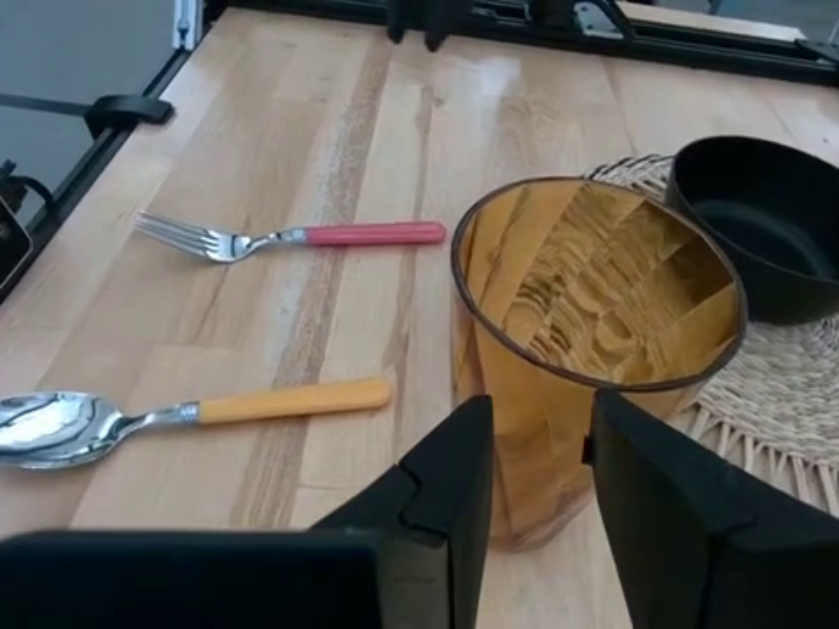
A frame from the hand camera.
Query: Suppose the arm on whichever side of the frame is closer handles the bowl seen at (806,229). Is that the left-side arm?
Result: No
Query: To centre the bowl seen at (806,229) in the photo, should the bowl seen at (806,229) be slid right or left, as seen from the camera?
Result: Left
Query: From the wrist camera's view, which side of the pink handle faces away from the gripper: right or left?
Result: Left
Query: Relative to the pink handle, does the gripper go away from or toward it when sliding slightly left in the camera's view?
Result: Toward
